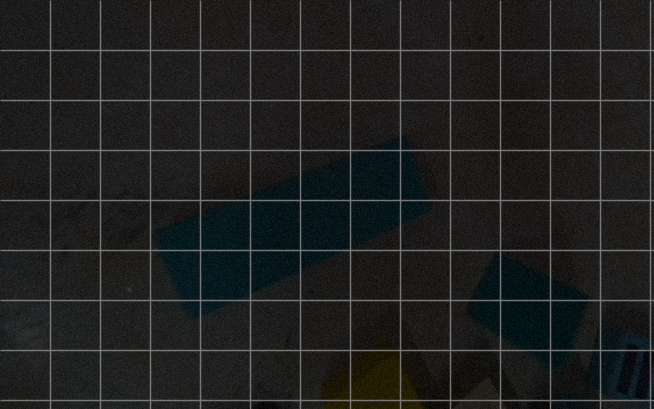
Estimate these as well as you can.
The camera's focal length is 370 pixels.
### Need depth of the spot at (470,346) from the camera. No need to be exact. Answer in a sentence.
The picture puts the spot at (470,346) at a depth of 15cm.

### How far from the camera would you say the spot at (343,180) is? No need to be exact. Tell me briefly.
The depth of the spot at (343,180) is 13cm.

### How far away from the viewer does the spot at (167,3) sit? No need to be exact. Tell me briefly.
The spot at (167,3) lies at roughly 15cm from the camera.

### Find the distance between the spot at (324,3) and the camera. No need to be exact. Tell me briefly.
The depth of the spot at (324,3) is 15cm.

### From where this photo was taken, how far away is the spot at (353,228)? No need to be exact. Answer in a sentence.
The estimated depth of the spot at (353,228) from the camera is 13cm.

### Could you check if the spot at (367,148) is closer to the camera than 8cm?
No

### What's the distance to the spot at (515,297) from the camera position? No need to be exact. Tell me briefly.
The depth at the spot at (515,297) is 14cm.

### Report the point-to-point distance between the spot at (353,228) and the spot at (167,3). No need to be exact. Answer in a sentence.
The distance separating the spot at (353,228) and the spot at (167,3) is roughly 10cm.

